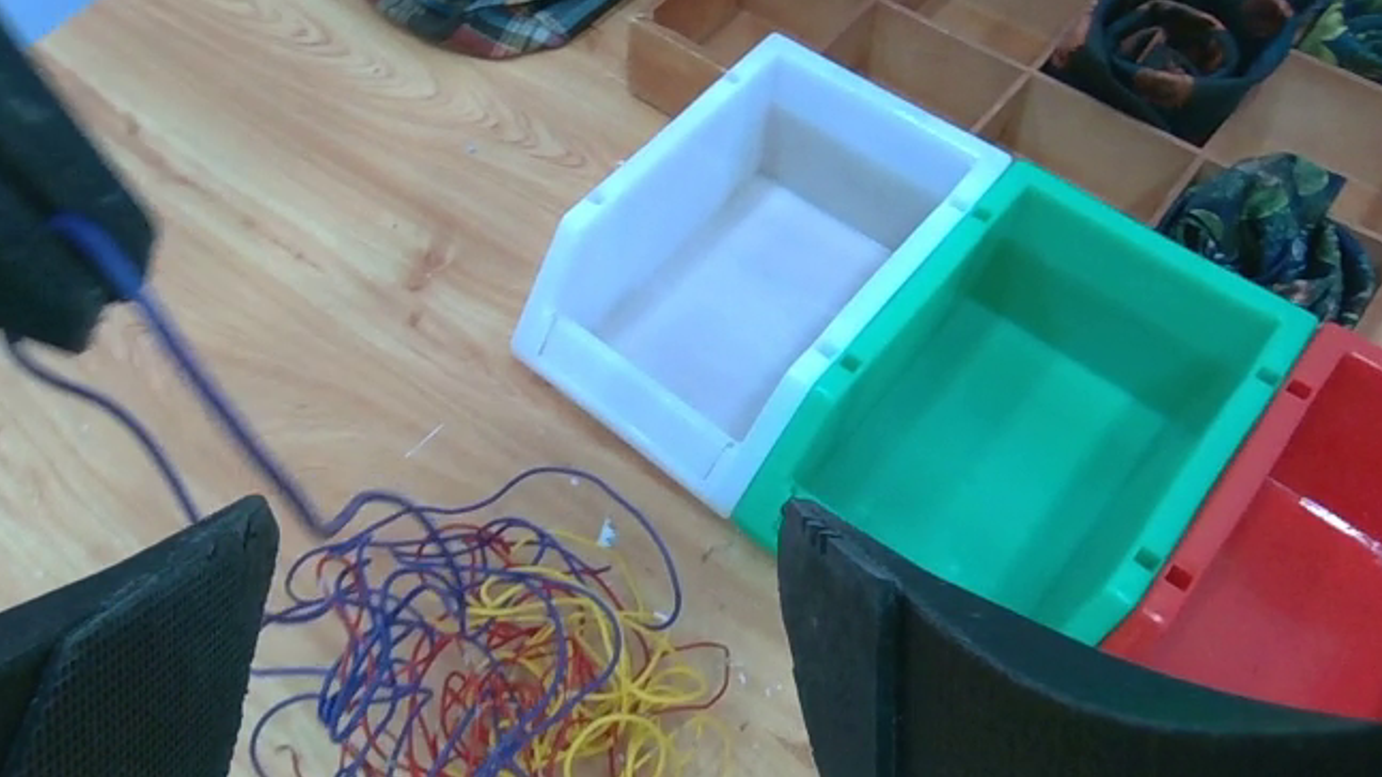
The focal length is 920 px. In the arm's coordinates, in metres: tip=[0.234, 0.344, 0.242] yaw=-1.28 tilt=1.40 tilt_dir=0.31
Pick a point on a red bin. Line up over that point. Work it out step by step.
Red bin: pixel (1306, 611)
Where the gripper would land: (591, 763)
Gap right in the picture: about 0.276 m
Gap up in the picture: about 0.052 m
Picture right, in the arm's axes = (cos(yaw), sin(yaw)) = (cos(-1.28), sin(-1.28)) = (0.287, -0.958)
Picture up, in the arm's axes = (-sin(yaw), cos(yaw)) = (0.958, 0.287)
Move = gap right * picture right + gap up * picture up = 0.276 * (0.287, -0.958) + 0.052 * (0.958, 0.287) = (0.129, -0.249) m
Goal = tip + move = (0.234, 0.344) + (0.129, -0.249) = (0.363, 0.095) m
Distance to move = sqrt(0.129^2 + (-0.249)^2) = 0.280 m
Lined up before moving (within 0.02 m)? 0.280 >= 0.02, so no
